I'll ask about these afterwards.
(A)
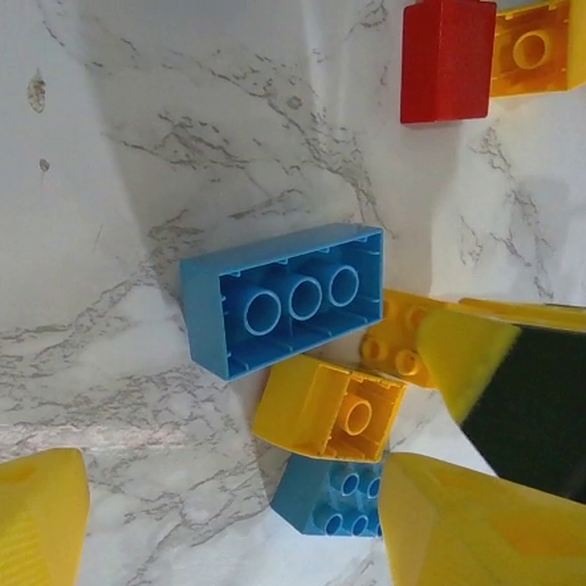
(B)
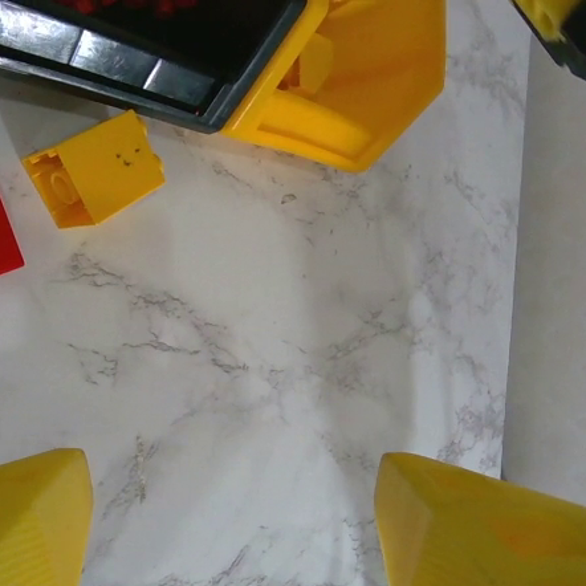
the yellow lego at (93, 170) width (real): 1.3 inches
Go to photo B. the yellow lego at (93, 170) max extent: 1.9 inches
